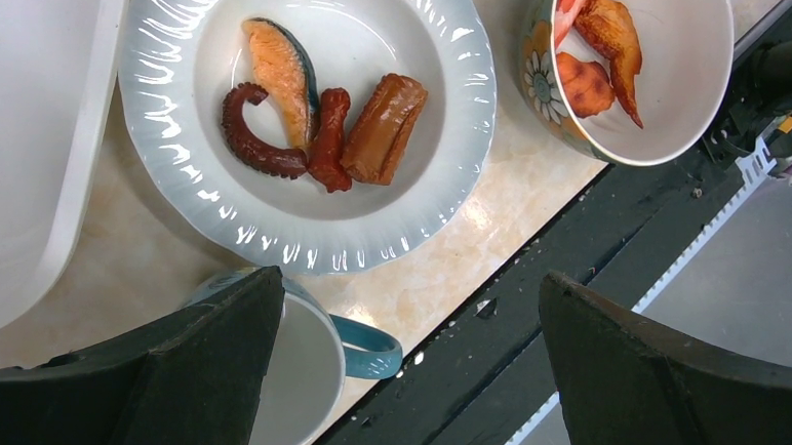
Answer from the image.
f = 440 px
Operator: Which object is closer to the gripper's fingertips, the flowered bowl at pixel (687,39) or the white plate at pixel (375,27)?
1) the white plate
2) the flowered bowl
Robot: 1) the white plate
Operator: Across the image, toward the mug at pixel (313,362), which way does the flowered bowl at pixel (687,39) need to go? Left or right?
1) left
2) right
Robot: 1) left
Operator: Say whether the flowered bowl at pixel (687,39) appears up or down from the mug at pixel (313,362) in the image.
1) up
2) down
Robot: 1) up
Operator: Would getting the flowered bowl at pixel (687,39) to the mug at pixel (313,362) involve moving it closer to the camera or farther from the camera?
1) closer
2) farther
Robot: 1) closer
